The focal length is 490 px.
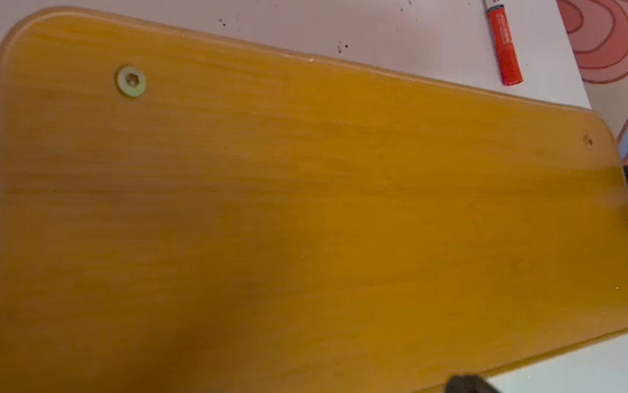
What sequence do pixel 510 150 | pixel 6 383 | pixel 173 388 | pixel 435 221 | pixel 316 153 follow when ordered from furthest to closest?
pixel 510 150, pixel 435 221, pixel 316 153, pixel 173 388, pixel 6 383

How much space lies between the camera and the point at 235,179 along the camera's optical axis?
0.12 meters

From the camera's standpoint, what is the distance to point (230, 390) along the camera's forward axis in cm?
11.6

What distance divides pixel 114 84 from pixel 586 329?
20.5cm

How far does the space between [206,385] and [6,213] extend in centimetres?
5.6

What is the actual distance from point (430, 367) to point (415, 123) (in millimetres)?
72

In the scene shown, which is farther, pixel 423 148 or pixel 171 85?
pixel 423 148

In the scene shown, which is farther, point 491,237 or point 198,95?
point 491,237

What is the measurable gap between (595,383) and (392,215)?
46.1cm

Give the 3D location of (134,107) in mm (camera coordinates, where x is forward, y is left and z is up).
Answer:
(106, 42, 19)

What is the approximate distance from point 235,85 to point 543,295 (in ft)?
0.48

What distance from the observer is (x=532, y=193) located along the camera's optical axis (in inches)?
8.68

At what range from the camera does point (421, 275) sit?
0.17 m

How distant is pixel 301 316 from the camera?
5.23 inches

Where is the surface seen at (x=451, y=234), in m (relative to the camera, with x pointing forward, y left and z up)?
(0.182, -0.044, -0.010)

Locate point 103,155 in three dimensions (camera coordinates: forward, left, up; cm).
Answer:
(10.0, 4.6, 0.8)

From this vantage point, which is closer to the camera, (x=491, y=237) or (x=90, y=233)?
(x=90, y=233)

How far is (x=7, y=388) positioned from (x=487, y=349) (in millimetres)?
148

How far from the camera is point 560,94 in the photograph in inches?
24.03

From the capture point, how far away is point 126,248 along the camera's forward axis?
0.10 metres

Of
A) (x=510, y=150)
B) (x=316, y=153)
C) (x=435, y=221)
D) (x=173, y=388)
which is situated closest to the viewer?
(x=173, y=388)

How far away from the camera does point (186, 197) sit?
11.3cm

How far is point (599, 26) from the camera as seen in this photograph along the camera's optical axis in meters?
0.70
